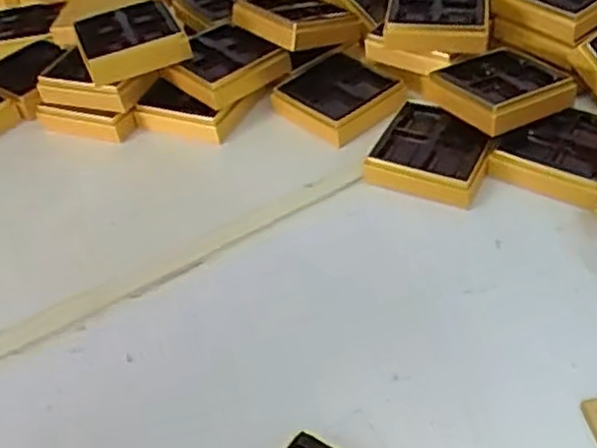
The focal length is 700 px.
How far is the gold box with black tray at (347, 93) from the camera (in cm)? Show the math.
Edge pixels: (271, 100), (407, 88)
Actual span ≈ 13.7 cm
Span in the image = sqrt((407 - 271)^2 + (100 - 88)^2) = 137 px
Distance from the camera = focal length * actual span / span in the image = 700 * 13.7 / 137 = 70.0 cm
